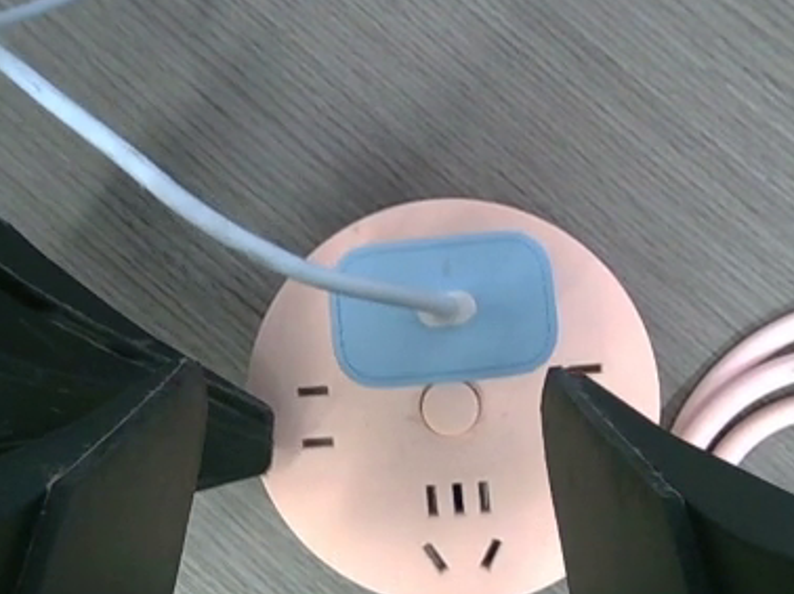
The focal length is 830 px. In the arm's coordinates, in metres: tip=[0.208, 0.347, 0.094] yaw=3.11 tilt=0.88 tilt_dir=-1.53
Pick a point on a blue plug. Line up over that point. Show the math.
Blue plug: at (442, 305)
Where the gripper would land: (373, 384)
Offset right in the picture ~ 0.014 m
Offset up in the picture ~ 0.015 m
Picture right, in the arm's axes = (cos(yaw), sin(yaw)) = (cos(3.11), sin(3.11)) = (-1.000, 0.032)
Picture up, in the arm's axes = (-sin(yaw), cos(yaw)) = (-0.032, -1.000)
Move = offset right * picture right + offset up * picture up = 0.014 * (-1.000, 0.032) + 0.015 * (-0.032, -1.000) = (-0.014, -0.015) m
Target = tip + move = (0.208, 0.347) + (-0.014, -0.015) = (0.194, 0.332) m
Distance to move = sqrt((-0.014)**2 + (-0.015)**2) = 0.021 m
Lined up before the move (within 0.02 m)? 0.021 >= 0.02, so no
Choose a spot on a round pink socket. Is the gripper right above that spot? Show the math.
Round pink socket: at (446, 479)
Where the gripper would land: (373, 384)
Offset right in the picture ~ 0.014 m
Offset up in the picture ~ -0.028 m
Picture right, in the arm's axes = (cos(yaw), sin(yaw)) = (cos(3.11), sin(3.11)) = (-1.000, 0.032)
Picture up, in the arm's axes = (-sin(yaw), cos(yaw)) = (-0.032, -1.000)
Move = offset right * picture right + offset up * picture up = 0.014 * (-1.000, 0.032) + (-0.028) * (-0.032, -1.000) = (-0.013, 0.028) m
Target = tip + move = (0.208, 0.347) + (-0.013, 0.028) = (0.195, 0.375) m
Distance to move = sqrt((-0.013)**2 + 0.028**2) = 0.031 m
Lined up (within 0.02 m)? 0.031 >= 0.02, so no
